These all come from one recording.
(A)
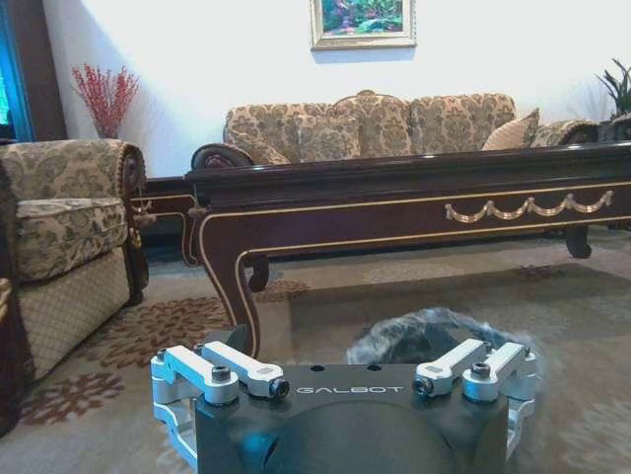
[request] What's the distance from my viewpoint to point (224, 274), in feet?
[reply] About 3.1 ft from the camera.
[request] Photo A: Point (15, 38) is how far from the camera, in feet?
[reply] It's 7.5 ft away.
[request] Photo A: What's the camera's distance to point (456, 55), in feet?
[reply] Depth: 9.7 ft.
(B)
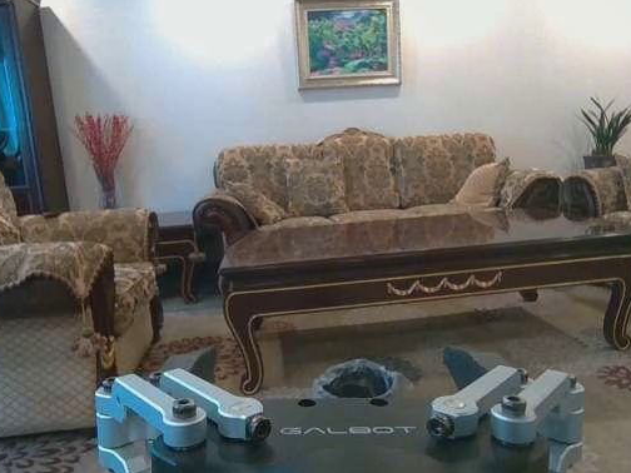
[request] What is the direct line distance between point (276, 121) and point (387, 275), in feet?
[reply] About 7.3 ft apart.
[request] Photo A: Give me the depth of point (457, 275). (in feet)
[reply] It's 5.6 ft away.
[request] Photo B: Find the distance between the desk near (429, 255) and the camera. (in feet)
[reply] Roughly 6.1 ft.
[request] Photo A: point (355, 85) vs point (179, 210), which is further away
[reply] Point (355, 85) sits farther back.
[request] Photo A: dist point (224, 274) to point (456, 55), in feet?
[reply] My estimate is 9.2 ft.
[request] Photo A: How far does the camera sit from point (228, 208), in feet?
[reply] The camera is 3.0 ft from point (228, 208).
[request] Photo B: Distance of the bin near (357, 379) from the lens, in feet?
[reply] Roughly 4.8 ft from the viewpoint.
